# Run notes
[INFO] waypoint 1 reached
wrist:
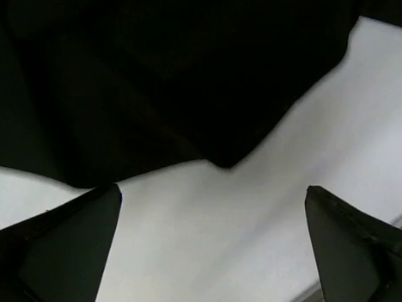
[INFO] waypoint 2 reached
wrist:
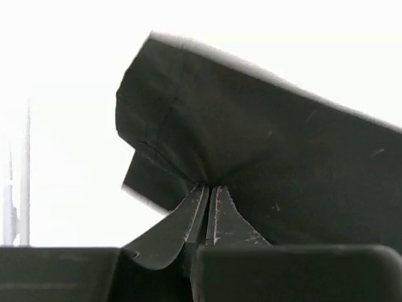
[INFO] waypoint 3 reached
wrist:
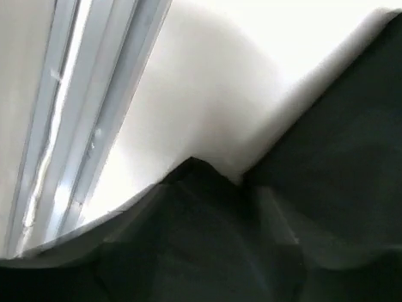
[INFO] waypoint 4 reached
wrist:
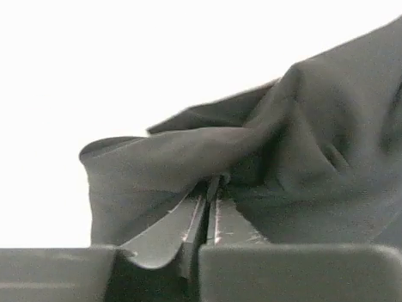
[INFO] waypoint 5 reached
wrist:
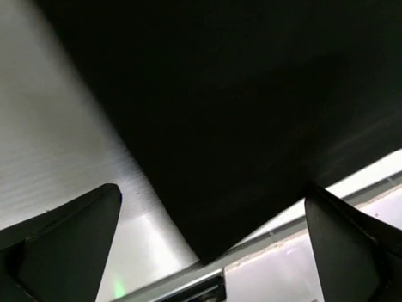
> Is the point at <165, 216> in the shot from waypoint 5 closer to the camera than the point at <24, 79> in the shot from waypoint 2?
yes
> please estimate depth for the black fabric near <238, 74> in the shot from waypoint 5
13.8 cm
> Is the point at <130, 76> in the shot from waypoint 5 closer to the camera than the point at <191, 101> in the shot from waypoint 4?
yes
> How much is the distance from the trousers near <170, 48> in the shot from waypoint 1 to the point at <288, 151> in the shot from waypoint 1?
9.4 cm
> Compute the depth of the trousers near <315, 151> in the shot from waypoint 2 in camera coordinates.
17.6 cm
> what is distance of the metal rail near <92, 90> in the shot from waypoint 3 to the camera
19.1 cm
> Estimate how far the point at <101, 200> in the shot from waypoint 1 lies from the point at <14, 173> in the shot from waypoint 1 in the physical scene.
9.1 cm
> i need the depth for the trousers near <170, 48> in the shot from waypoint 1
15.8 cm
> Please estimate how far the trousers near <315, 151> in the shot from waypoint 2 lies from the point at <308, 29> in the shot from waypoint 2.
7.0 cm
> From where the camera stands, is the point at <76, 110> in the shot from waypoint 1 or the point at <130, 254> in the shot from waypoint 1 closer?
the point at <76, 110> in the shot from waypoint 1
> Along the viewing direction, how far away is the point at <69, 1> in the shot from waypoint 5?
9.7 cm
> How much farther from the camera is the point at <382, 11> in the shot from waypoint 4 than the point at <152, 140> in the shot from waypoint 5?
3.2 cm
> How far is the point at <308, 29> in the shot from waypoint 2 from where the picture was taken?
18.8 cm
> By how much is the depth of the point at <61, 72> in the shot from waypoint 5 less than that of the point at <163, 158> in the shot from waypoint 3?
7.6 cm
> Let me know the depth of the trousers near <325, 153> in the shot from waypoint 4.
16.2 cm
